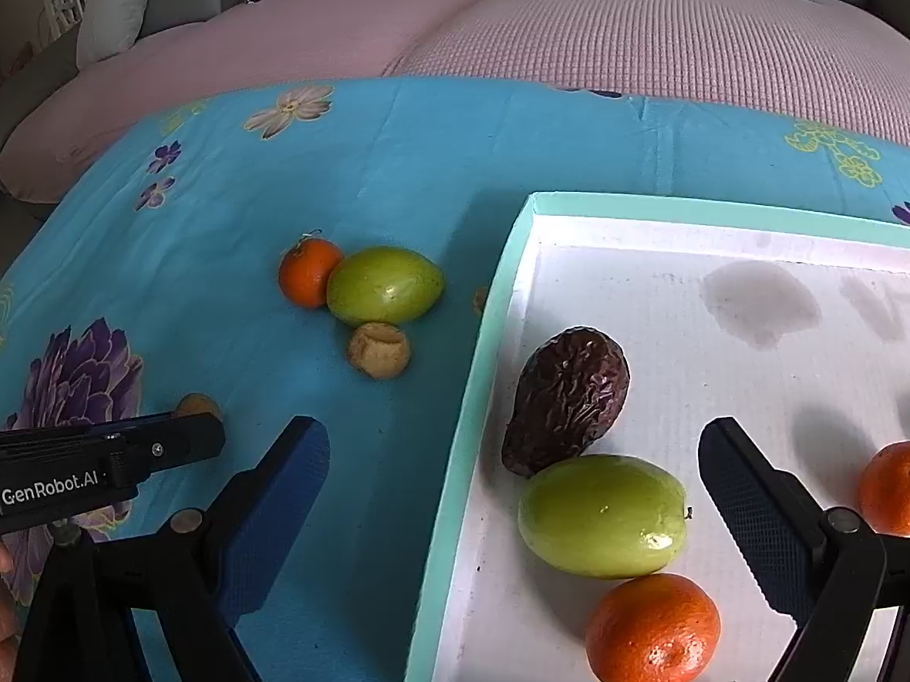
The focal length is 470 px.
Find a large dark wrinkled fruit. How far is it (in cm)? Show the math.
Position in the image: (574, 384)
Edges: (517, 388), (614, 421)
Size in pixels = sqrt((614 - 517)**2 + (421 - 388)**2) = 102 px
Real size ~ 3.5 cm
Depth = focal length * real size / size in pixels = 470 * 3.5 / 102 = 16.1 cm
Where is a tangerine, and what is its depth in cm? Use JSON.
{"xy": [652, 635], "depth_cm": 9.6}
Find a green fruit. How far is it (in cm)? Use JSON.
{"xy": [596, 516], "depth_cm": 11.9}
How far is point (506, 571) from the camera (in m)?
0.140
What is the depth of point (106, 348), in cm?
21.3
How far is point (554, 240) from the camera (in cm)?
23.0
